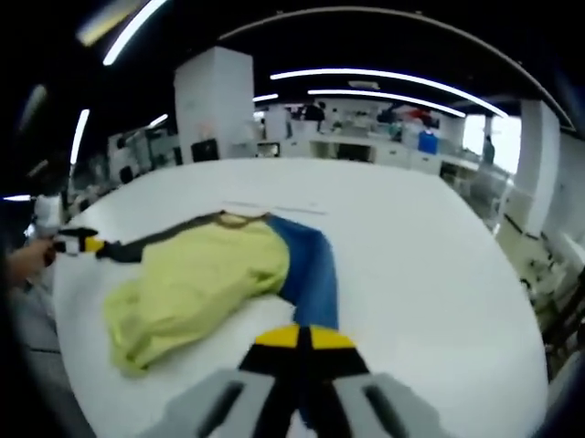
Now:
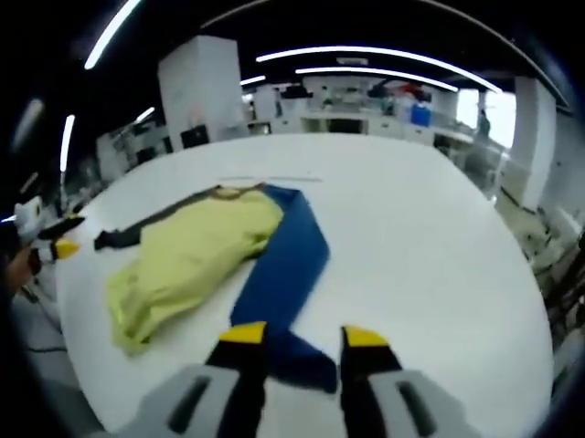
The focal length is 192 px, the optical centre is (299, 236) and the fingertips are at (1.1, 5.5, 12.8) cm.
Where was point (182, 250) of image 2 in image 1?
[184, 279]
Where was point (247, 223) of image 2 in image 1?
[251, 258]
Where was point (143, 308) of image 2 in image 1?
[144, 336]
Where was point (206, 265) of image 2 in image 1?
[208, 300]
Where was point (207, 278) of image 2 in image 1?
[209, 314]
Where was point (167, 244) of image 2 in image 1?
[169, 269]
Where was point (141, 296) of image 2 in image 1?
[142, 323]
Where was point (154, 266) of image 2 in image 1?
[154, 292]
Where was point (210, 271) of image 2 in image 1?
[212, 307]
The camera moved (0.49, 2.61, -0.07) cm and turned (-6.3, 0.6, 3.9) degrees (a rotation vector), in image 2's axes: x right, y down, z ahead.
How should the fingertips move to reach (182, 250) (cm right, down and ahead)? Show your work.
In image 1: (184, 279)
Lens distortion: too large to triangulate
Depth by eye ≈ 23.5 cm
Right of the camera ≈ -16.6 cm
Down from the camera ≈ 2.0 cm
From the fingertips = (right, down, depth) − fingertips = (-16.6, 2.0, 23.5) − (1.1, 5.5, 12.8) = (-17.7, -3.5, 10.7) cm
Between the fingers? no
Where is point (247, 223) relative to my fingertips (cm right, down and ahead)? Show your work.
In image 1: (251, 258)
Lens distortion: too large to triangulate
Depth by eye ≈ 28.6 cm
Right of the camera ≈ -8.1 cm
Down from the camera ≈ -2.1 cm
From the fingertips = (right, down, depth) − fingertips = (-8.1, -2.1, 28.6) − (1.1, 5.5, 12.8) = (-9.2, -7.6, 15.8) cm
Between the fingers? no
